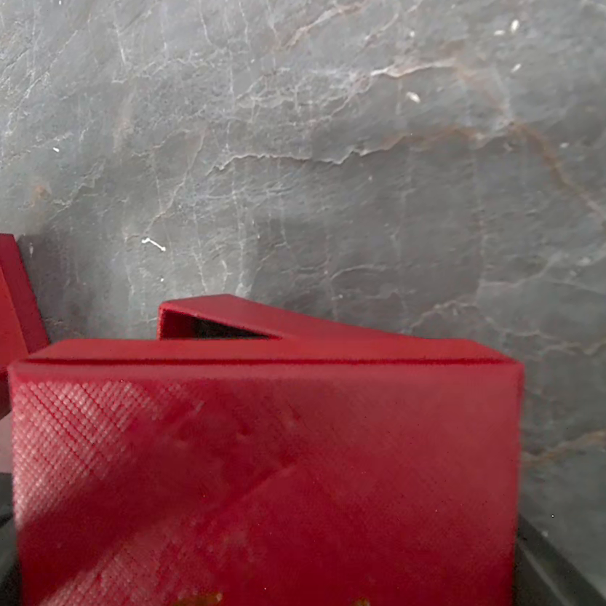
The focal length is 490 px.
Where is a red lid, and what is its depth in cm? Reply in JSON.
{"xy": [260, 497], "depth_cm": 7.7}
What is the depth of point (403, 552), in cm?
7.6
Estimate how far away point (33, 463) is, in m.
0.078
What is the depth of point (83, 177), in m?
0.235
